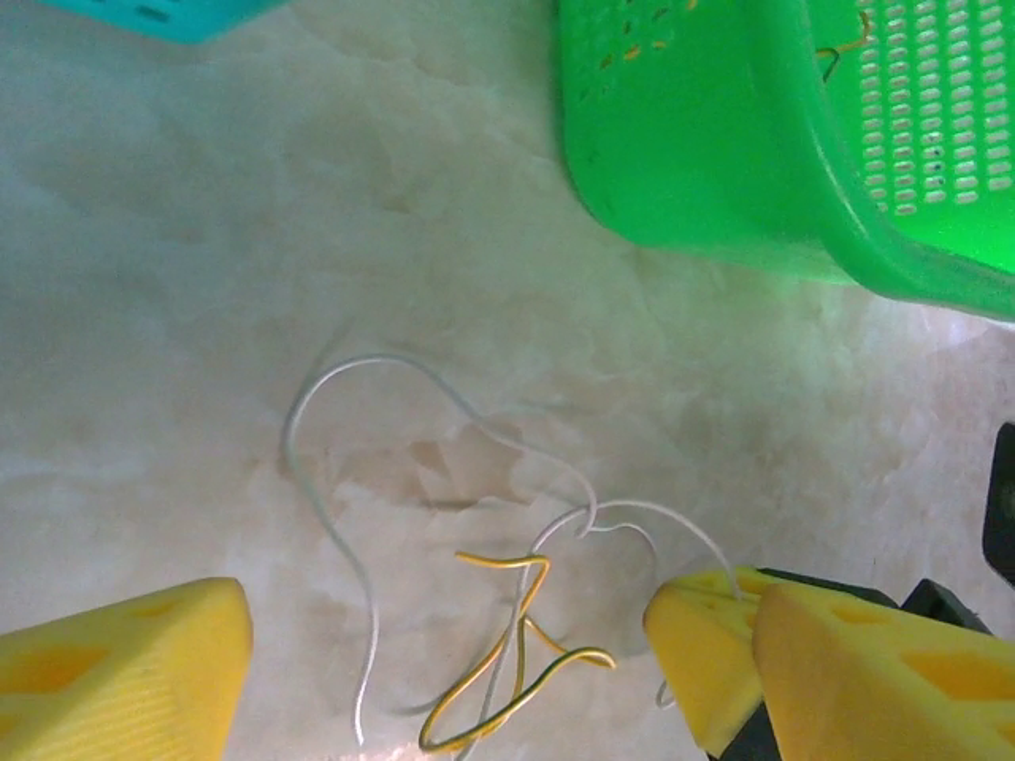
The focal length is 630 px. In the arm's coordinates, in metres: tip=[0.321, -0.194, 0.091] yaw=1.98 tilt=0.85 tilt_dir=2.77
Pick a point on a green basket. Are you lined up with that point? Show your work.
Green basket: pixel (709, 143)
Spot straight below the gripper: (309, 551)
Error right in the picture ≈ 0.068 m
Error up in the picture ≈ 0.098 m
Picture right, in the arm's axes = (cos(yaw), sin(yaw)) = (cos(1.98), sin(1.98)) = (-0.398, 0.917)
Picture up, in the arm's axes = (-sin(yaw), cos(yaw)) = (-0.917, -0.398)
Move = error right × picture right + error up × picture up = 0.068 × (-0.398, 0.917) + 0.098 × (-0.917, -0.398) = (-0.117, 0.023) m
Goal = tip + move = (0.321, -0.194) + (-0.117, 0.023) = (0.204, -0.171) m
Distance to move = √((-0.117)² + 0.023²) = 0.119 m
Lined up (within 0.02 m)? 0.119 ≥ 0.02, so no
